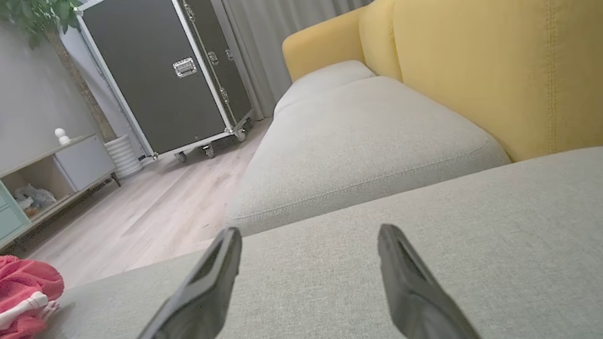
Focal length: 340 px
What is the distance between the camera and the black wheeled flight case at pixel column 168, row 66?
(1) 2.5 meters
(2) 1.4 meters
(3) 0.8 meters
1
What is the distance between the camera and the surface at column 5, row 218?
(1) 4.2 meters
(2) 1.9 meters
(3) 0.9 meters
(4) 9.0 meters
2
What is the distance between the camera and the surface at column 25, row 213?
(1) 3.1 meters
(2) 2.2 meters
2
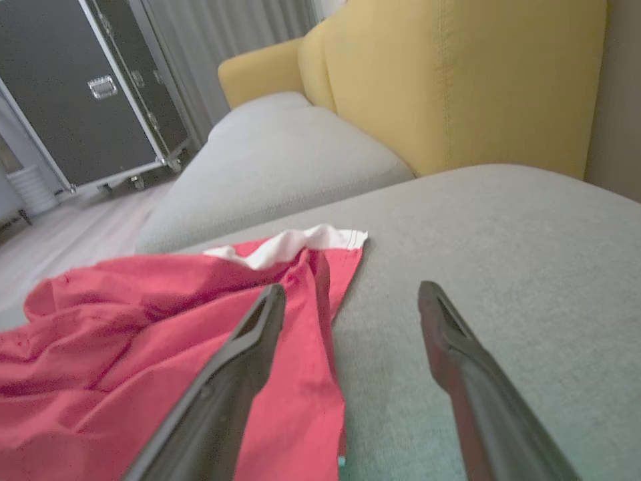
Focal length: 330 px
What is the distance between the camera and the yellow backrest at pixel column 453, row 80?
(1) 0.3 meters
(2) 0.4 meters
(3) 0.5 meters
3
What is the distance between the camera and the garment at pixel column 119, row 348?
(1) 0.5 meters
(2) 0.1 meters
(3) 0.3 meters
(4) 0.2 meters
4
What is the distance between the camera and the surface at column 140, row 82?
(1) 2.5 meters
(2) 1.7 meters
1
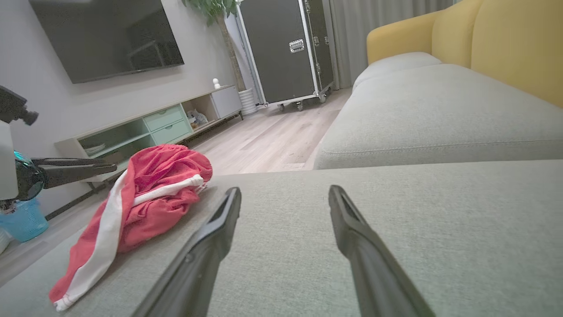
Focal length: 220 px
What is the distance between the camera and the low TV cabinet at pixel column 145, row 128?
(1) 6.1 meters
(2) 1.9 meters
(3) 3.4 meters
2
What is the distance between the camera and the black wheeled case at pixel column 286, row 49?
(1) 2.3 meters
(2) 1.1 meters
1
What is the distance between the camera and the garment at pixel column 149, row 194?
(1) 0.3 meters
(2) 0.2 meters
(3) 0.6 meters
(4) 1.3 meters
1
